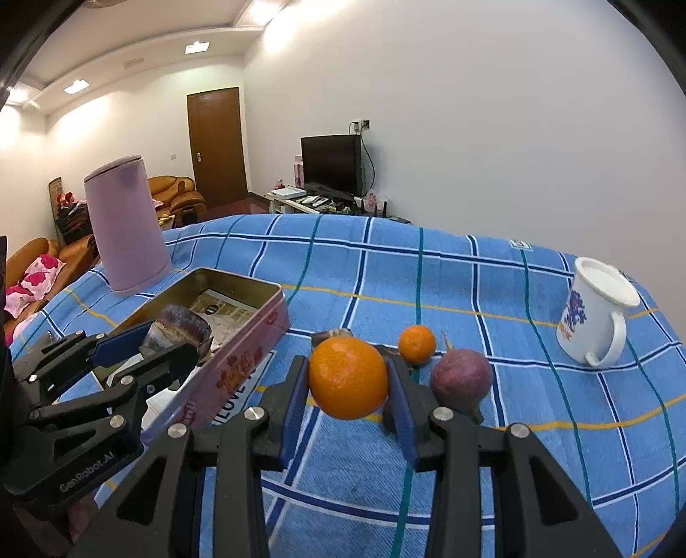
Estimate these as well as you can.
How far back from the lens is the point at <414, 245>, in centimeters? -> Roughly 34.3 cm from the viewpoint.
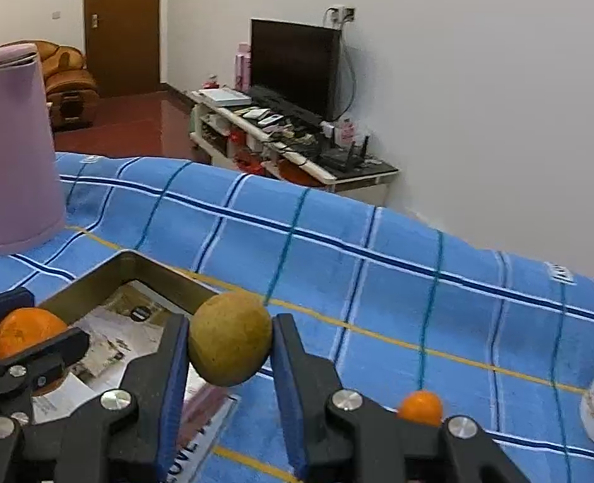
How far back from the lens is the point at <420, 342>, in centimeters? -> Roughly 34.6 cm from the viewpoint.
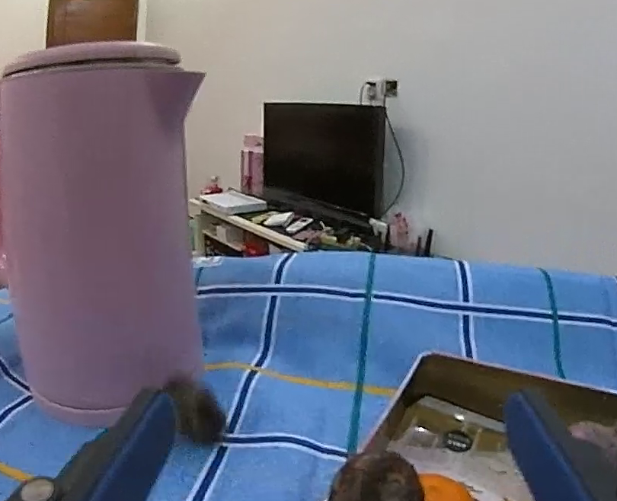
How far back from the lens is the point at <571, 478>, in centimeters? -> Roughly 7.1 cm from the viewpoint.
